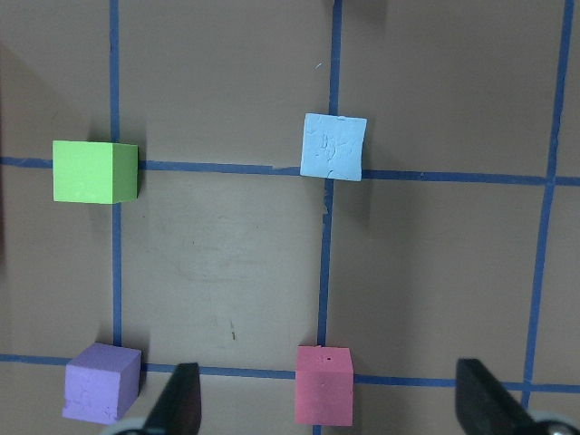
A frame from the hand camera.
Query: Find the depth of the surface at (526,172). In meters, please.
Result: 0.460 meters
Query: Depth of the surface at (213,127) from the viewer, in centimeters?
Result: 46.8 centimeters
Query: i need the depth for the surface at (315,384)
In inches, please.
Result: 17.2 inches
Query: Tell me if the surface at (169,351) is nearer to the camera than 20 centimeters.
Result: No
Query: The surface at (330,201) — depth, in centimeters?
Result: 47.2 centimeters
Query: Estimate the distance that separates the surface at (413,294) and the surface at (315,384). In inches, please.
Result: 5.9 inches
